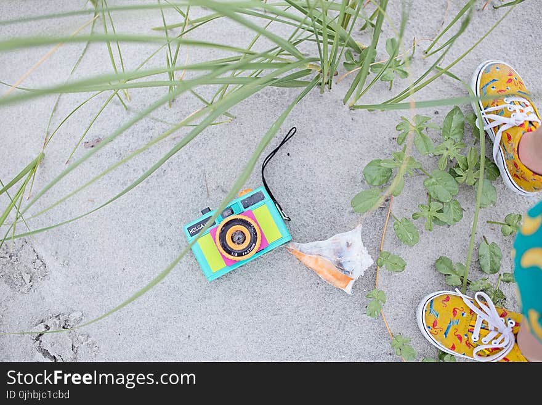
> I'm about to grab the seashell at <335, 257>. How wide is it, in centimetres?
6.4 centimetres
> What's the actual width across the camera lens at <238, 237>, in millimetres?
53 millimetres
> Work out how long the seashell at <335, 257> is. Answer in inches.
4.1 inches
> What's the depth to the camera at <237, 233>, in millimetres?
733 millimetres
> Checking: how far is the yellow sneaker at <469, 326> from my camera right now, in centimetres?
75.5 centimetres
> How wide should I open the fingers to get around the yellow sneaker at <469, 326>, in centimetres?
8.2 centimetres
